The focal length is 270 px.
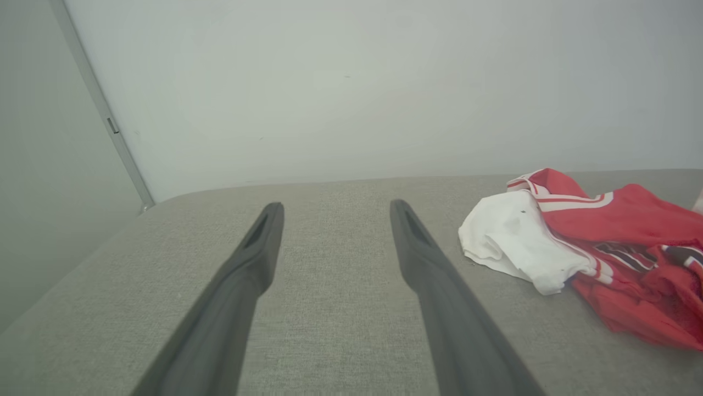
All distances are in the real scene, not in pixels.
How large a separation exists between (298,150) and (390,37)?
30.9 cm

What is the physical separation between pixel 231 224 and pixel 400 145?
1.325 feet

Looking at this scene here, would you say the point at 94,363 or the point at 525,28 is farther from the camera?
the point at 525,28

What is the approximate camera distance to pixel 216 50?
54.0 cm

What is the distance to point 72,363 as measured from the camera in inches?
8.23

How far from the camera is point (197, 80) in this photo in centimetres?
56.8

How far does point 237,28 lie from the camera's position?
0.520 m

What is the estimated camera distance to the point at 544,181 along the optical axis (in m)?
0.315

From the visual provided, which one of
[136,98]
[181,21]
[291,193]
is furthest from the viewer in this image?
[136,98]

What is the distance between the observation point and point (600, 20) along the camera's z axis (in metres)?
0.487

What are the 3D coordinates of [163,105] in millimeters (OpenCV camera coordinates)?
(-422, -192, 595)

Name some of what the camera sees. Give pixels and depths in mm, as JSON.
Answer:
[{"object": "garment", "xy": [582, 242], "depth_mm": 242}]

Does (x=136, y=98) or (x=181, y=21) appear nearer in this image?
(x=181, y=21)

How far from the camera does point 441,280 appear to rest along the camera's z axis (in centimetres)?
6.9

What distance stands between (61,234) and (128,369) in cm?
47.3

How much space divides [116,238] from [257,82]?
382 mm

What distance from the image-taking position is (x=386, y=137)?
0.610 metres

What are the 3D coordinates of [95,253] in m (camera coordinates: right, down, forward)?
(-0.354, 0.088, 0.357)
